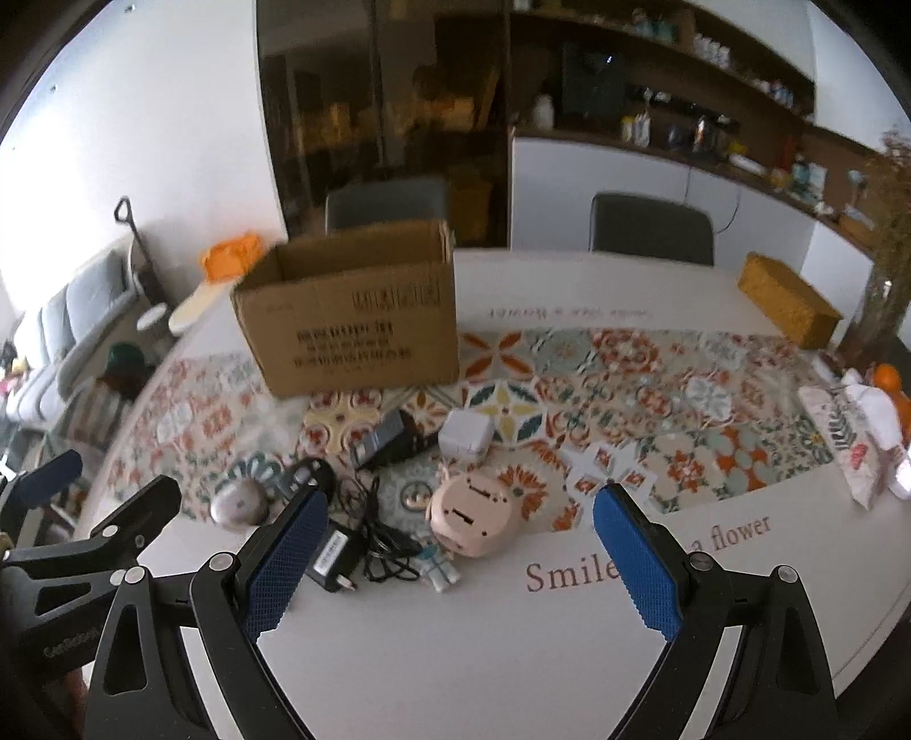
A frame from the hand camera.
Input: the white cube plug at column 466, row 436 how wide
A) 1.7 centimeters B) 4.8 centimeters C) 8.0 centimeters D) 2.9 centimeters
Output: B
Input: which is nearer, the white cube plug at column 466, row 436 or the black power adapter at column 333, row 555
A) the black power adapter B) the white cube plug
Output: A
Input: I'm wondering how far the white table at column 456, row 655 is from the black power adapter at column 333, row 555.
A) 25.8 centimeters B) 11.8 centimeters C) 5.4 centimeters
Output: B
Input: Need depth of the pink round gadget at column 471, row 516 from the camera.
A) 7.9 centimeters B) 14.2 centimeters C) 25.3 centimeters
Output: C
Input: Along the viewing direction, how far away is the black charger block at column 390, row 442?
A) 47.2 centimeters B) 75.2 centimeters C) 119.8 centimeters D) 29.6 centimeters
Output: D
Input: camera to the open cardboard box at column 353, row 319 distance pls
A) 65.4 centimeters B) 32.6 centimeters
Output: B
